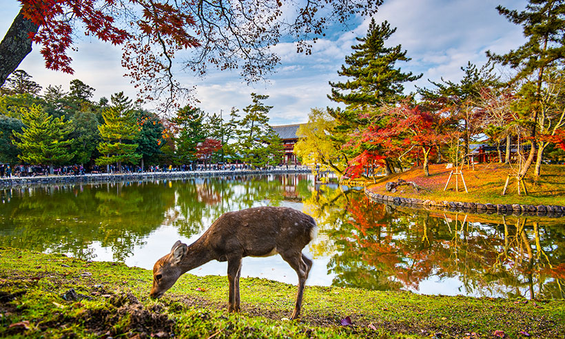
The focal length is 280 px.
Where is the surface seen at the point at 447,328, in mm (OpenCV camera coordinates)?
(2032, 1956, 3404)

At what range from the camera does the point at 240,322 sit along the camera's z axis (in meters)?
2.34

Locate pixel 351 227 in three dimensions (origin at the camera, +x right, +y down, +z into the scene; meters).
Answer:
(2.62, 2.23, 10.58)

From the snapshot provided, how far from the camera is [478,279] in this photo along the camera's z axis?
19.1ft

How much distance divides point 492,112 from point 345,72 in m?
12.1

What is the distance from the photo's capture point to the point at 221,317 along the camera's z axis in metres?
2.45

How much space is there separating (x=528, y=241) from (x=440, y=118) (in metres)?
13.7

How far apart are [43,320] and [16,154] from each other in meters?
37.4

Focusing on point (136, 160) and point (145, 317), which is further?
point (136, 160)

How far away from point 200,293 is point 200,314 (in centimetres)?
220

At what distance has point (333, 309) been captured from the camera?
3.92 metres

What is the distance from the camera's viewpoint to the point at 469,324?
3.52m

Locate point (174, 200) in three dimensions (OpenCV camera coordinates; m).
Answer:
(-6.84, 1.95, 17.55)

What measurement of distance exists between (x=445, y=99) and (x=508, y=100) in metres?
6.30

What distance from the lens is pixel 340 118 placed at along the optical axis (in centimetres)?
2381

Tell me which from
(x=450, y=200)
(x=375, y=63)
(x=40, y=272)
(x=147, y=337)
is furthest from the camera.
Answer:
(x=375, y=63)

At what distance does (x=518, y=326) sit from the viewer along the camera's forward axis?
3.38 m

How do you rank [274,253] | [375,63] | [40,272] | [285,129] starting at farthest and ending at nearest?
[285,129] → [375,63] → [40,272] → [274,253]

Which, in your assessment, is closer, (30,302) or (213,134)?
(30,302)

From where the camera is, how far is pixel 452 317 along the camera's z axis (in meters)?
3.71

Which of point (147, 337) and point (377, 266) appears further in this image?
point (377, 266)

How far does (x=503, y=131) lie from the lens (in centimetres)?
1539

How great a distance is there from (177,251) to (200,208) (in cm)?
1196
